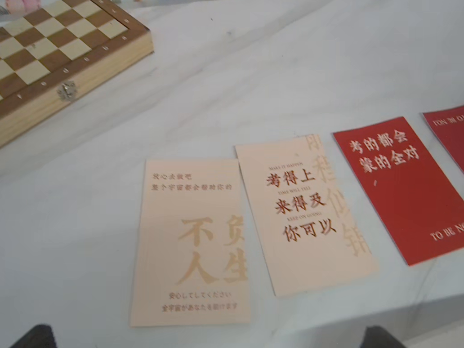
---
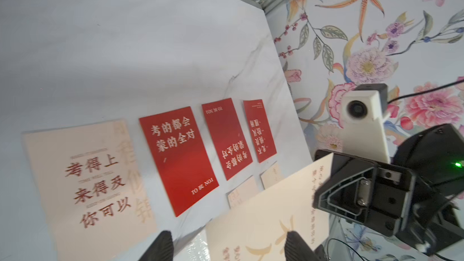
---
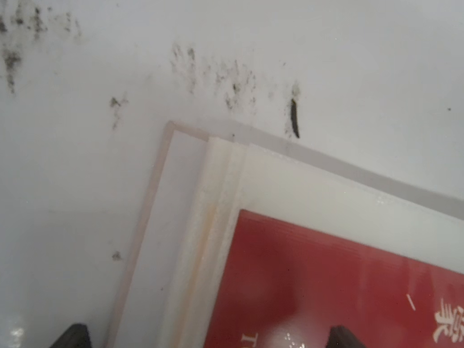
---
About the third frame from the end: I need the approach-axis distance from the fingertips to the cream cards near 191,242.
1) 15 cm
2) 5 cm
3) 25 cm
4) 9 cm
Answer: 1
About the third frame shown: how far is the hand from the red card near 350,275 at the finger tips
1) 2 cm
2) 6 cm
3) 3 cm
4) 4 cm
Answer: 2
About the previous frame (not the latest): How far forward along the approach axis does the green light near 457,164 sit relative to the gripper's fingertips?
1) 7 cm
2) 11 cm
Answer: 2
